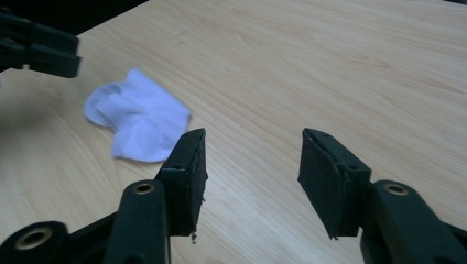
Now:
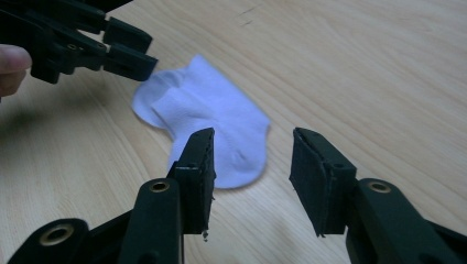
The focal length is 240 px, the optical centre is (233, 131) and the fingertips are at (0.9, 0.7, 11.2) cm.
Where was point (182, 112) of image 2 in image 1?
[121, 111]
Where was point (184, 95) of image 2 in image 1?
[123, 98]
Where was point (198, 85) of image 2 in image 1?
[135, 90]
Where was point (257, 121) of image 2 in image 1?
[179, 112]
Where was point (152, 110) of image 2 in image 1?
[97, 111]
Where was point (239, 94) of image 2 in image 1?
[167, 94]
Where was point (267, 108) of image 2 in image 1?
[190, 104]
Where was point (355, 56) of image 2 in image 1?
[259, 61]
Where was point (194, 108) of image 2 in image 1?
[130, 107]
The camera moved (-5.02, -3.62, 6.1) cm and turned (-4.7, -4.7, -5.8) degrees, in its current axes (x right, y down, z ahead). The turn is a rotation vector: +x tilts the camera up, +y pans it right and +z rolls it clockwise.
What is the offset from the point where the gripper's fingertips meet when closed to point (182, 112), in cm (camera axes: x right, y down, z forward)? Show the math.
Same point in image 1: (121, 111)
Lens distortion: small
Without the rotation = (121, 111) rotated by (4.7, 4.7, 5.8) degrees = (146, 82)
Disparity in x = 146 - 182 = -36 px
Pixels from centre = 146 - 233 = -87 px
Depth = (focal length · move right - pixels from centre · move ahead) / disparity = (240 · (-5.02) - (-87) · 6.1) / (-36) = (-1204.8 - (-530.7)) / (-36) = -674.1 / (-36) = 18.7 cm
Right of the camera = (x - centre x) · depth / focal length = (182 - 233) · 18.7 / 240 = -4.0 cm
Down from the camera = (y - centre y) · depth / focal length = (112 - 131) · 18.7 / 240 = -1.5 cm
From the fingertips = (right, down, depth) - fingertips = (-4.0, -1.5, 18.7) - (0.9, 0.7, 11.2) = (-4.9, -2.2, 7.5) cm
If I closed now, would that point be between the fingertips? no
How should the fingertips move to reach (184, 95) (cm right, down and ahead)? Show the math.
Same point in image 1: (123, 98)
Lens distortion: small
Without the rotation = (123, 98) rotated by (4.7, 4.7, 5.8) degrees = (149, 69)
Disparity in x = 149 - 184 = -35 px
Pixels from centre = 149 - 233 = -84 px
Depth = (focal length · move right - pixels from centre · move ahead) / disparity = (240 · (-5.02) - (-84) · 6.1) / (-35) = (-1204.8 - (-512.4)) / (-35) = -692.4 / (-35) = 19.8 cm
Right of the camera = (x - centre x) · depth / focal length = (184 - 233) · 19.8 / 240 = -4.0 cm
Down from the camera = (y - centre y) · depth / focal length = (95 - 131) · 19.8 / 240 = -3.0 cm
From the fingertips = (right, down, depth) - fingertips = (-4.0, -3.0, 19.8) - (0.9, 0.7, 11.2) = (-4.9, -3.7, 8.6) cm
If I closed now, would that point be between the fingertips? no
